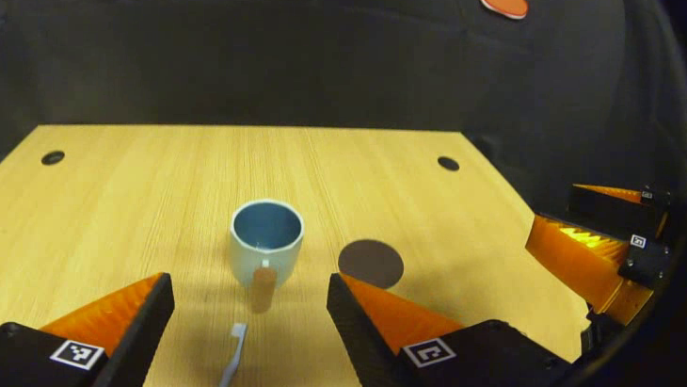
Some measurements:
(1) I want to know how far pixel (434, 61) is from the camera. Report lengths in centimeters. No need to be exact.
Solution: 49 centimeters
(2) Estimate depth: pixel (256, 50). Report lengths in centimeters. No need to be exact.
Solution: 40 centimeters
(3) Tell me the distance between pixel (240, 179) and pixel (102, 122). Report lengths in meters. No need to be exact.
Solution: 0.32 meters
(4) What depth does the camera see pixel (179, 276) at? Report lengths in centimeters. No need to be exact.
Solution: 27 centimeters
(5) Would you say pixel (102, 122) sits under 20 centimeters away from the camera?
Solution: No
